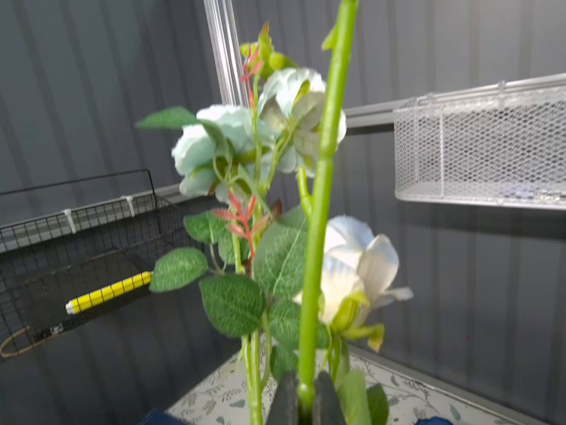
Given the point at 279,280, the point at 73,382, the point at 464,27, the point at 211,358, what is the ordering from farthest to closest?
the point at 211,358 > the point at 73,382 > the point at 464,27 > the point at 279,280

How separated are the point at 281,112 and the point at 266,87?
0.025 m

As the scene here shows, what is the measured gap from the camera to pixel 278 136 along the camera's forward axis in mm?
228

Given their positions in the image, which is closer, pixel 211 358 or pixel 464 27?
pixel 464 27

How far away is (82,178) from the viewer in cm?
52.4

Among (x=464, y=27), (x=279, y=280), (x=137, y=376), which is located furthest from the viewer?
(x=137, y=376)

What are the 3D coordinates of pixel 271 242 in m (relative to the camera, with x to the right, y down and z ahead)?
(-0.006, 0.016, 0.172)

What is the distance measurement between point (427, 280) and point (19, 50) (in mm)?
719

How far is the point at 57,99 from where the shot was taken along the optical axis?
50.0 centimetres

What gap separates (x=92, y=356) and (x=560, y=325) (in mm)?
753

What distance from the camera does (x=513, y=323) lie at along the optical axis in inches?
17.33

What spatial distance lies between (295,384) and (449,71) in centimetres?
46.8

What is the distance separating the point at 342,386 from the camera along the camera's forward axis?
0.148m

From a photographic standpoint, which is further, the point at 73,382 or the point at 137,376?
the point at 137,376

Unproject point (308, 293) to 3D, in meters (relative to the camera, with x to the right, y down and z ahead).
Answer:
(0.007, 0.020, 0.078)

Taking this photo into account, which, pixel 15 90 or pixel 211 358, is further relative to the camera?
pixel 211 358

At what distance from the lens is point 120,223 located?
0.563m

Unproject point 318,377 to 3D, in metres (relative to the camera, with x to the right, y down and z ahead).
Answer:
(0.011, 0.046, 0.088)

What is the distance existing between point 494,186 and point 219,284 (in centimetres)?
33.4

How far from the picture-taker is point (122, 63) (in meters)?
0.560

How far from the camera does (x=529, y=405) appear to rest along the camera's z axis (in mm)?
454

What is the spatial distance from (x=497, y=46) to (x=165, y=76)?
0.561 m

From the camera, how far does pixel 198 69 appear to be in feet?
2.167
